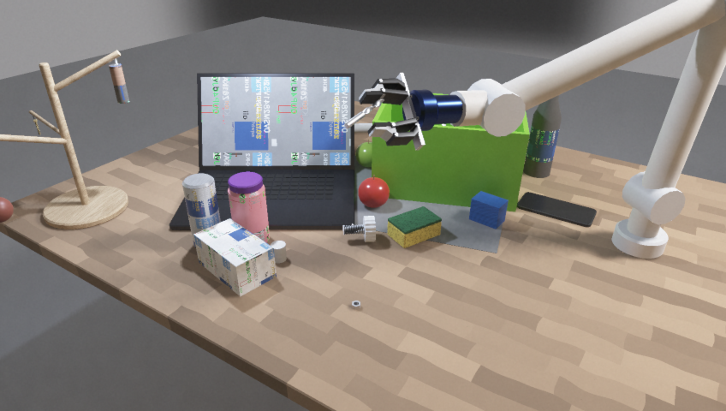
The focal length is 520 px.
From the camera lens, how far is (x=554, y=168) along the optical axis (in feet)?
4.083

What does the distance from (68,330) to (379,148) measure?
150.7 cm

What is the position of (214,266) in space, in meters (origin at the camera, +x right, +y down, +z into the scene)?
(-0.247, 0.102, 0.870)

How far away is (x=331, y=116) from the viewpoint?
3.921 ft

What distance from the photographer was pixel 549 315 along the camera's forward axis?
805 millimetres

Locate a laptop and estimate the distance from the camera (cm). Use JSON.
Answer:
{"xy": [280, 145], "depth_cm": 119.7}

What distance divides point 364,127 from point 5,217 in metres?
0.837

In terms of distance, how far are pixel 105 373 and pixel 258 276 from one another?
47.37 inches

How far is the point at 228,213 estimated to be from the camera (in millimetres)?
1033

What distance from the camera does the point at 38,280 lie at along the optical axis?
2.155 m

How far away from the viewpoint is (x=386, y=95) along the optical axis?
2.348 ft

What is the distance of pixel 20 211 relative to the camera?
41.66 inches

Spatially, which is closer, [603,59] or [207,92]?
[603,59]

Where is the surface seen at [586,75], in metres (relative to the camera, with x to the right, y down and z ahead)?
(0.325, -0.188, 0.761)

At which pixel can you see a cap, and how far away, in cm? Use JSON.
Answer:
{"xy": [279, 251], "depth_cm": 90.3}

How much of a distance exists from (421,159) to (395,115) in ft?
0.683

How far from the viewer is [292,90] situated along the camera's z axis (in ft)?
3.904

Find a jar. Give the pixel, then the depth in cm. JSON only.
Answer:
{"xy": [249, 203], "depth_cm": 89.8}

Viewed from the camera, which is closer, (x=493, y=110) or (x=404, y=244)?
(x=493, y=110)

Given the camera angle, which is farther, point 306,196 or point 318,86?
point 318,86

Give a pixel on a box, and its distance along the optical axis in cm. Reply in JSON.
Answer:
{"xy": [235, 256], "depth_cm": 83.0}
